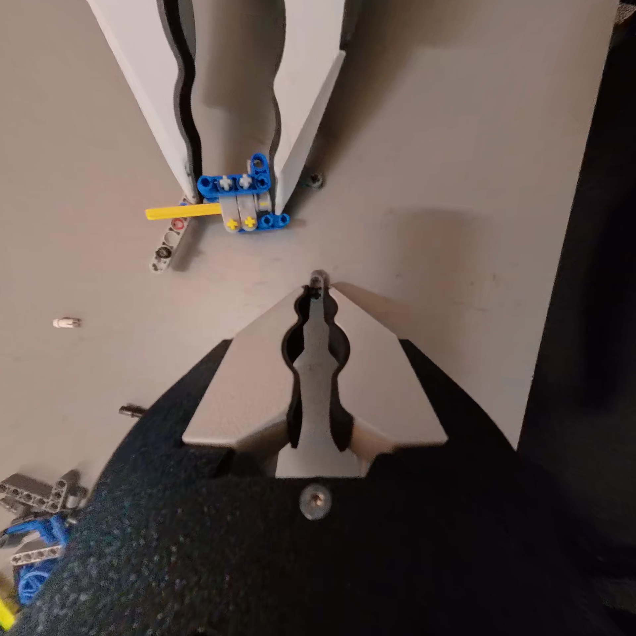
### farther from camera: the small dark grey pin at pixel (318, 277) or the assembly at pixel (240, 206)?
Looks like the small dark grey pin.

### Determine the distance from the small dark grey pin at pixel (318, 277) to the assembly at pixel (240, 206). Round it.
5 centimeters

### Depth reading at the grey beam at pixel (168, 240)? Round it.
14 centimeters, roughly.

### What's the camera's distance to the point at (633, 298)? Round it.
Roughly 14 centimeters from the viewpoint.

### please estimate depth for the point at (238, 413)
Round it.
Looks like 7 centimeters.

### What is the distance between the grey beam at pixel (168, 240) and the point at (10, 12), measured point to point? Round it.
Around 14 centimeters, point to point.

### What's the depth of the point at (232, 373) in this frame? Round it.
It's 8 centimeters away.

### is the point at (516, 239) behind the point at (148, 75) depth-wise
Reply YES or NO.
YES

